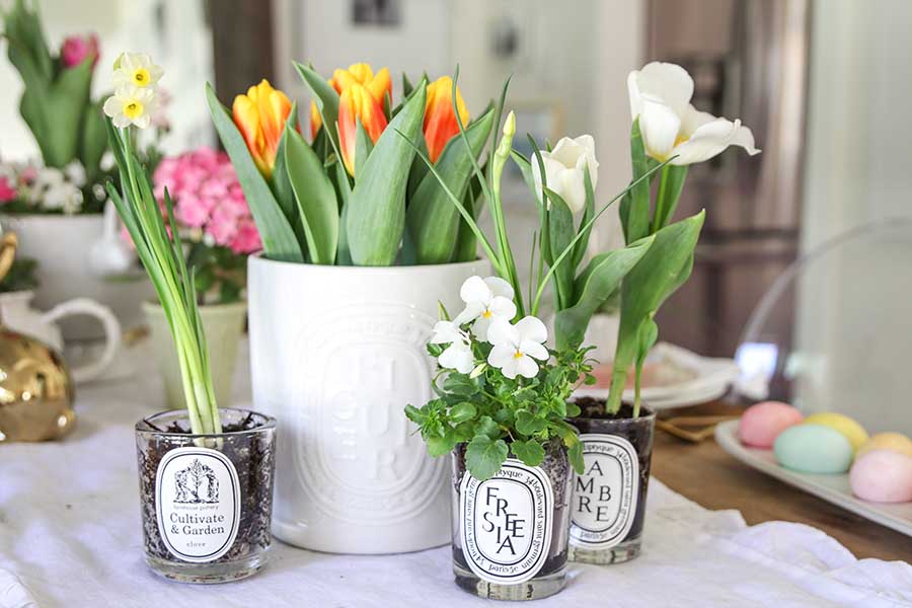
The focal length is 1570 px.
1. Tell me how far it is between the green tulip leaf at pixel 384,188 and the white ceramic planter at pixel 352,400. In centimetres, please. Number only.
12.9
2. Which one's nearer, the yellow easter egg at pixel 840,427 or the green tulip leaf at pixel 384,188?
green tulip leaf
3. What's the distance between the pastel easter egg at pixel 813,449 and the yellow easter egg at pixel 840,427, in centimetres? Number only.
3.5
4. Ignore everything else; how wide is the glass candle jar planter at pixel 207,495, in centimetres? Number only.
7.5
5. In this picture, how far from the camera is the white ceramic planter at pixel 352,400, in centimetres? Number only.
94.6
6. So how far away from us is the pastel easter egg at pixel 813,449 in this picture, in centimetres? Number only.
109.1
7. Camera-to-pink easter egg at pixel 766,423 range, in centimetres? Number only.
115.1
8. Give the depth of the glass candle jar planter at pixel 207,495 relative to the camera. In centimetres, please. Number only.
89.1
